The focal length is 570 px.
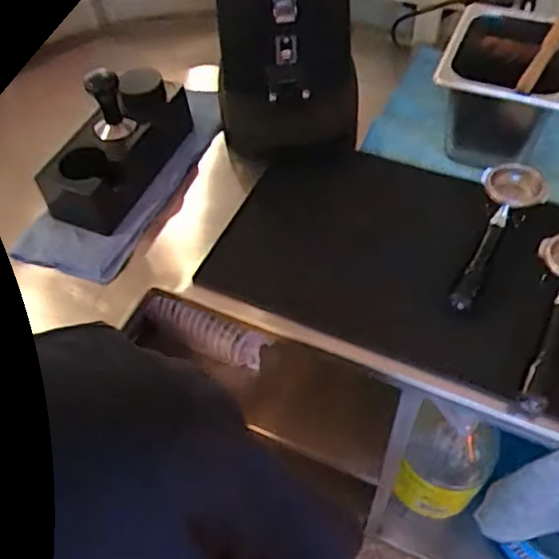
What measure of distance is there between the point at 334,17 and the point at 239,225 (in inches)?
11.36

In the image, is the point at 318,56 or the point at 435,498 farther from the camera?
the point at 435,498

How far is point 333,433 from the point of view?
1078 millimetres

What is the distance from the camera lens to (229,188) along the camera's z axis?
32.41 inches

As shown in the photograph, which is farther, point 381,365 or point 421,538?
point 421,538

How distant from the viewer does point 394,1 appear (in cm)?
97.4

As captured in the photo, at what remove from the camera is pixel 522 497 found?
0.69 metres

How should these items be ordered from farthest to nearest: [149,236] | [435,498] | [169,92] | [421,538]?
[421,538] → [435,498] → [169,92] → [149,236]

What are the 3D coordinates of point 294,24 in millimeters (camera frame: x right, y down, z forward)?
(18, -319, 709)

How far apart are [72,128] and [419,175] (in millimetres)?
476

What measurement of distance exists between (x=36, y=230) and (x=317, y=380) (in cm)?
56.9

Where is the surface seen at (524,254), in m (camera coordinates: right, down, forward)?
(0.287, -0.029, 0.663)

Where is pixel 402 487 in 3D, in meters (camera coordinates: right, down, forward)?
(0.245, 0.412, 1.122)

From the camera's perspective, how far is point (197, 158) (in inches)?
31.54

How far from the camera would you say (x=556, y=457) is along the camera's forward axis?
1.922 feet

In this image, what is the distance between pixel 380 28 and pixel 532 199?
505 millimetres

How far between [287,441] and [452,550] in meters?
0.50

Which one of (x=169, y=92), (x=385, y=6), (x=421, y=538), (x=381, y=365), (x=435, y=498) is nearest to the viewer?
(x=381, y=365)

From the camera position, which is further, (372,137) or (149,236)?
(372,137)

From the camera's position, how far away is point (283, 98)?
2.823 ft

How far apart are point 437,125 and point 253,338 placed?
493 millimetres

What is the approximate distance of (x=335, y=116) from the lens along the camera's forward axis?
2.916 ft

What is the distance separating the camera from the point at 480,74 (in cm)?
71.6
